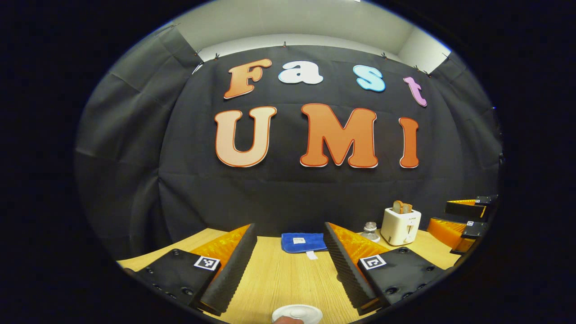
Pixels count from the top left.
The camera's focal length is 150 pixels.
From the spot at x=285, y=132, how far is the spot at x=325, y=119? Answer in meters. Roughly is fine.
0.19m.
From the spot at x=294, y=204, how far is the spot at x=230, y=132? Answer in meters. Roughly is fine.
0.49m.
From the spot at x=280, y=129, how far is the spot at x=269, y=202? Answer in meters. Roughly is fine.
0.37m.
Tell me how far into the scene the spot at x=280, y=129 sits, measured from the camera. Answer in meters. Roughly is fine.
0.62m.
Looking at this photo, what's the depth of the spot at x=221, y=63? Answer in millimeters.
669mm.
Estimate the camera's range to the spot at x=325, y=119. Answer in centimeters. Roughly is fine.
60cm.
